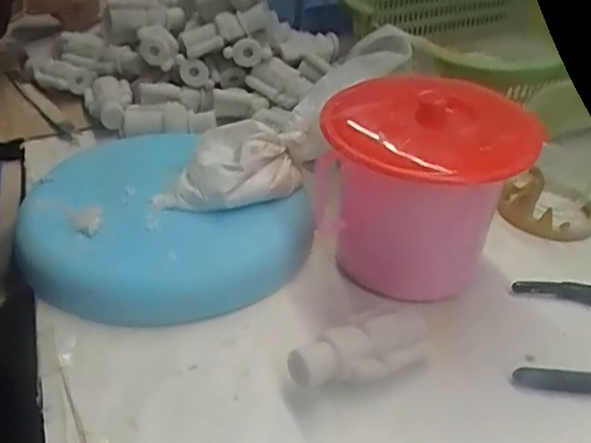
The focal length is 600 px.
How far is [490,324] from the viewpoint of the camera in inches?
13.50

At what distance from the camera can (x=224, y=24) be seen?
52.0cm

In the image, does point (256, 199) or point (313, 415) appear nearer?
point (313, 415)

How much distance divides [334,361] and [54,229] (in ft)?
0.597

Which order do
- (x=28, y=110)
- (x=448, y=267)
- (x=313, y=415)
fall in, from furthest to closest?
(x=28, y=110), (x=448, y=267), (x=313, y=415)

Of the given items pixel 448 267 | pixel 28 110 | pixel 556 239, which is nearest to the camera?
pixel 448 267

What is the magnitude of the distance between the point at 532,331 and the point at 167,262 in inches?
8.29

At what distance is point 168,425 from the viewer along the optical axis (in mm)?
281

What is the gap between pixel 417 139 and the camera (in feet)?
0.995

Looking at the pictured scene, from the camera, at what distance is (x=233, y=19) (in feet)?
1.725

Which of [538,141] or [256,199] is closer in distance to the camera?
[538,141]

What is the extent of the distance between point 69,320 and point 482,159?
0.762ft

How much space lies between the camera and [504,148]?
0.301 m

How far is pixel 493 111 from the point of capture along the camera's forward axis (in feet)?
1.021

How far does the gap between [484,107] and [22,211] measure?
27.8cm

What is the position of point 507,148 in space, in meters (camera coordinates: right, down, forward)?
(0.106, -0.037, 0.300)

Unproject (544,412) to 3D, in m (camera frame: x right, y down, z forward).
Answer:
(0.123, 0.094, 0.297)

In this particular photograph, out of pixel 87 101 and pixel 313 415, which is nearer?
pixel 313 415

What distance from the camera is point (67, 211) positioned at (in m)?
0.357

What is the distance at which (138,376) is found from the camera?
0.301 metres

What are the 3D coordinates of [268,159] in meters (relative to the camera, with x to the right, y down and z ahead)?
(-0.017, -0.040, 0.386)

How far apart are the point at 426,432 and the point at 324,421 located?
0.049 meters

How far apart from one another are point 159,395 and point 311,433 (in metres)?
0.076
